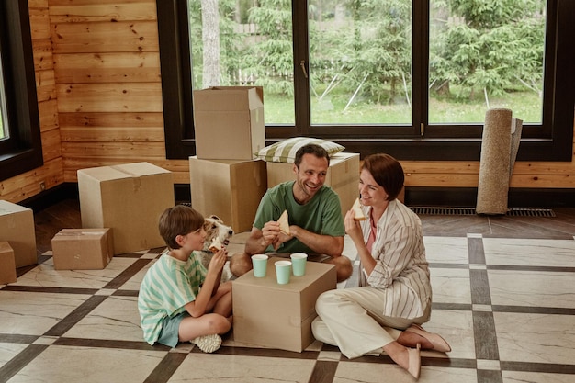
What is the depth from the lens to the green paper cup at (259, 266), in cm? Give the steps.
Edges: (259, 254), (259, 277)
True size parallel to the image plane ~ 9.8 cm
Size in pixels = 277 - 254 = 23 px
Focal length ~ 750 px
Distance = focal length * true size / size in pixels = 750 * 9.8 / 23 = 319.6 cm
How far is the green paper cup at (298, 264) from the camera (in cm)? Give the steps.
Edges: (298, 252), (298, 276)
True size parallel to the image plane ~ 9.9 cm
Size in pixels = 276 - 252 = 24 px
Distance = focal length * true size / size in pixels = 750 * 9.9 / 24 = 309.4 cm
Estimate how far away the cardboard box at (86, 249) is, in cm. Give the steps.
Edges: (51, 248), (113, 248)
True size parallel to the image plane ~ 34.4 cm
Size in pixels = 113 - 51 = 62 px
Distance = focal length * true size / size in pixels = 750 * 34.4 / 62 = 416.1 cm
